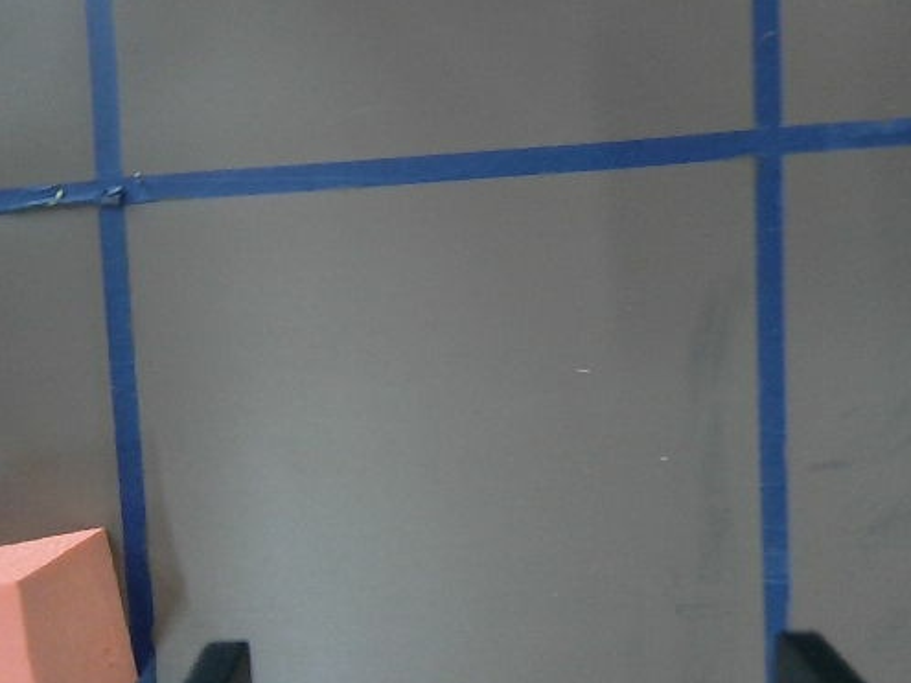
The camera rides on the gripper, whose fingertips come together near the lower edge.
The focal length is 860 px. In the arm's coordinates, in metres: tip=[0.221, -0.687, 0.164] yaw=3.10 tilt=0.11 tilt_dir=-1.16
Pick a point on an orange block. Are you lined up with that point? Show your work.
Orange block: pixel (0, 658)
Spot straight below the gripper: (501, 499)
Gap right in the picture ≈ -0.163 m
Gap up in the picture ≈ -0.038 m
Picture right, in the arm's axes = (cos(yaw), sin(yaw)) = (cos(3.10), sin(3.10)) = (-0.999, 0.042)
Picture up, in the arm's axes = (-sin(yaw), cos(yaw)) = (-0.042, -0.999)
Move = gap right × picture right + gap up × picture up = -0.163 × (-0.999, 0.042) + (-0.038) × (-0.042, -0.999) = (0.164, 0.031) m
Target = tip + move = (0.221, -0.687) + (0.164, 0.031) = (0.385, -0.656) m
Distance to move = √(0.164² + 0.031²) = 0.167 m
Lined up (within 0.02 m)? 0.167 ≥ 0.02, so no
